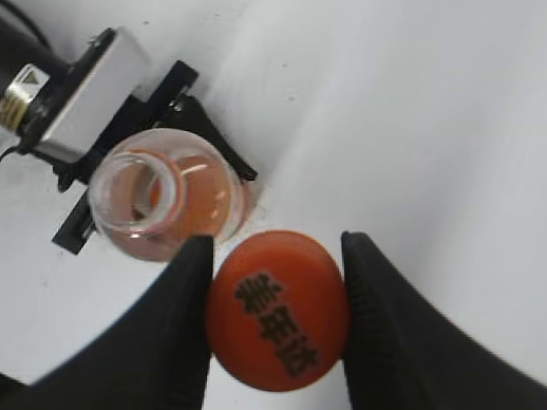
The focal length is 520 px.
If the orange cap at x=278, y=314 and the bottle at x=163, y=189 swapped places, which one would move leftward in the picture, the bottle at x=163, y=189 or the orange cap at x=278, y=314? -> the orange cap
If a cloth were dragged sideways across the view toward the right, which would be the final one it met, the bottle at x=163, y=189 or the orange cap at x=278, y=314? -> the orange cap
